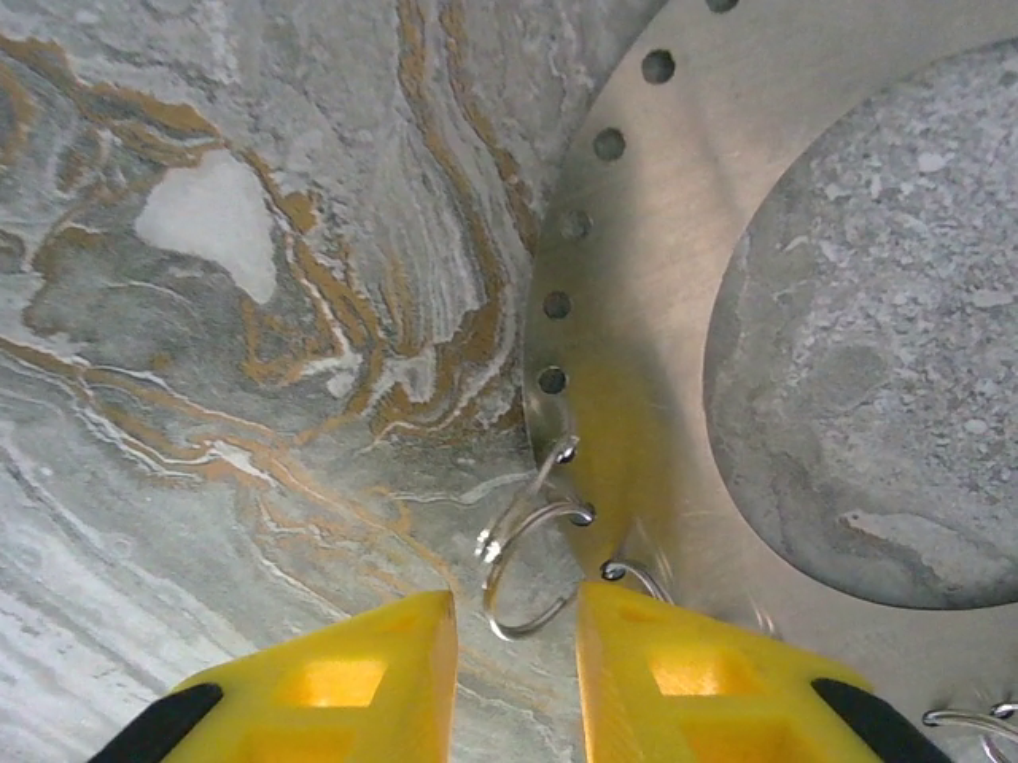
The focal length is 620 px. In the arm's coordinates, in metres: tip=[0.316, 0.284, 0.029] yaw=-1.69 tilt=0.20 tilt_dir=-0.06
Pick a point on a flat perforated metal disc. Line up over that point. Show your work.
Flat perforated metal disc: at (637, 239)
Where the gripper would land: (518, 573)
Offset right in the picture ~ 0.018 m
Offset up in the picture ~ 0.054 m
Picture right, in the arm's axes = (cos(yaw), sin(yaw)) = (cos(-1.69), sin(-1.69)) = (-0.119, -0.993)
Picture up, in the arm's axes = (-sin(yaw), cos(yaw)) = (0.993, -0.119)
Move = offset right * picture right + offset up * picture up = 0.018 * (-0.119, -0.993) + 0.054 * (0.993, -0.119) = (0.051, -0.024) m
New position = tip + move = (0.316, 0.284) + (0.051, -0.024) = (0.367, 0.260) m
Length of the move = sqrt(0.051**2 + (-0.024)**2) = 0.056 m
Lined up before the move (within 0.02 m)? 0.056 >= 0.02, so no
